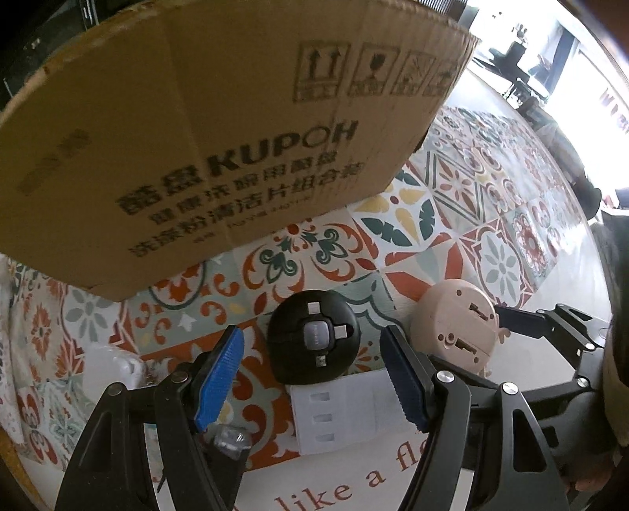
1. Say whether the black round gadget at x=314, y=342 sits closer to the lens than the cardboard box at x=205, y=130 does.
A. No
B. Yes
A.
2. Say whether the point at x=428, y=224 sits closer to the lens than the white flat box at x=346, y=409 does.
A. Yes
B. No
B.
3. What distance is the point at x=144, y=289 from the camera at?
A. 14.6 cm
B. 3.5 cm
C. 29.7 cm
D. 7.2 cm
A.
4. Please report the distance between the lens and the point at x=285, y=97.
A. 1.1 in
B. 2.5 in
B.
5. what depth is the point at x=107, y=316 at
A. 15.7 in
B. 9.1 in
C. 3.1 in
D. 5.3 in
D.
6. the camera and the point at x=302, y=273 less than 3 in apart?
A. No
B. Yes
A.
